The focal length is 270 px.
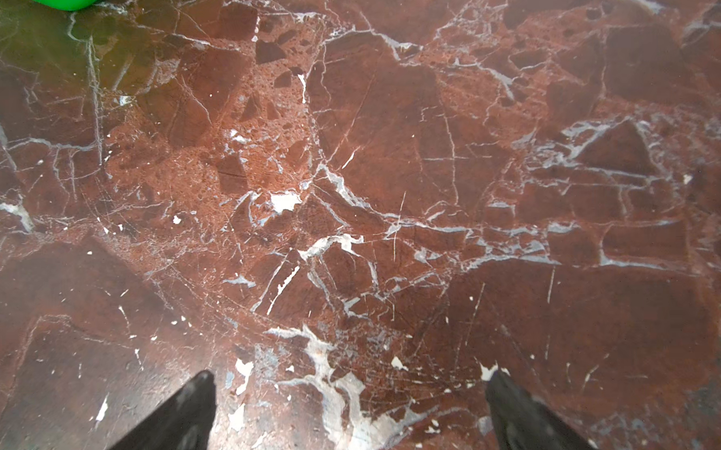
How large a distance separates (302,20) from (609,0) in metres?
0.24

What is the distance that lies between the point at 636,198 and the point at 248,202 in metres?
0.25

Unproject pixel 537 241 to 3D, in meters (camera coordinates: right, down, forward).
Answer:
(0.106, 0.009, 0.171)

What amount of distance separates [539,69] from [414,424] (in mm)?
238

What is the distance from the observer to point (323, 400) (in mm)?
151

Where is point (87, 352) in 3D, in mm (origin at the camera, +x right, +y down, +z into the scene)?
(-173, 75, 164)

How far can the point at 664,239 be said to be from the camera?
16.7 cm

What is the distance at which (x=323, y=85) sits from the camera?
216mm

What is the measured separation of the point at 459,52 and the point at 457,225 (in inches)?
5.21

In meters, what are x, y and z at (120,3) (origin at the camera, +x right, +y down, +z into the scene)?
(-0.236, -0.205, 0.261)

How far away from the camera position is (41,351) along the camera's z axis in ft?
0.55

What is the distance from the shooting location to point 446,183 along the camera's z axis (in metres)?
0.18

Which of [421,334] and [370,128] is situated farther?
[370,128]

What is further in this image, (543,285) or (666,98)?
(666,98)

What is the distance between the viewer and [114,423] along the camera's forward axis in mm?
152

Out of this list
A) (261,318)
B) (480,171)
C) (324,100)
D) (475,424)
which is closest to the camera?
(475,424)

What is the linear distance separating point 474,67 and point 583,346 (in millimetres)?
185

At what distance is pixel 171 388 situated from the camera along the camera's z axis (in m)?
0.16

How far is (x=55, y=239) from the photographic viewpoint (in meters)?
0.19

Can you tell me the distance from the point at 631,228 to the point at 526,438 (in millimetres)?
158

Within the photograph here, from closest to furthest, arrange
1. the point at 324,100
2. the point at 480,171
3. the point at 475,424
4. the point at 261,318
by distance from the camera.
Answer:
the point at 475,424, the point at 261,318, the point at 480,171, the point at 324,100

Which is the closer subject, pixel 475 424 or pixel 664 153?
pixel 475 424

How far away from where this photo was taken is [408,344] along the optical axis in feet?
0.52
